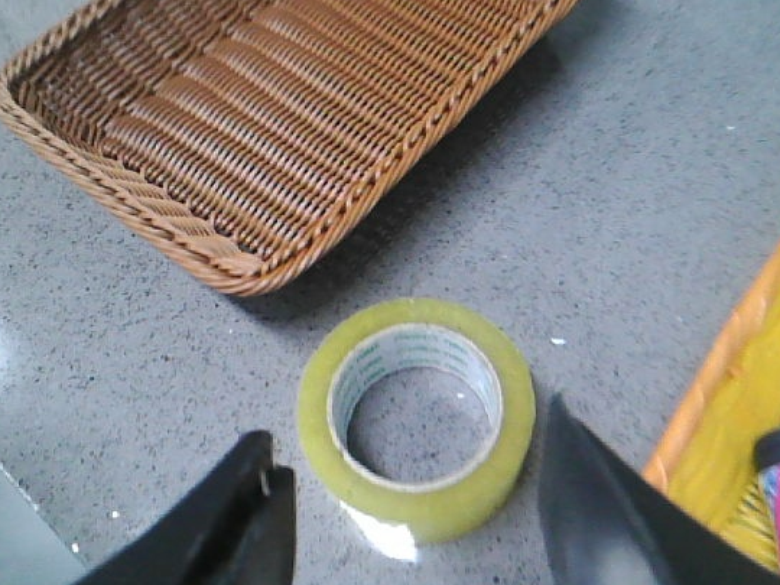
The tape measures one hundred ten millimetres across.
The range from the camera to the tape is three hundred fifty-two millimetres.
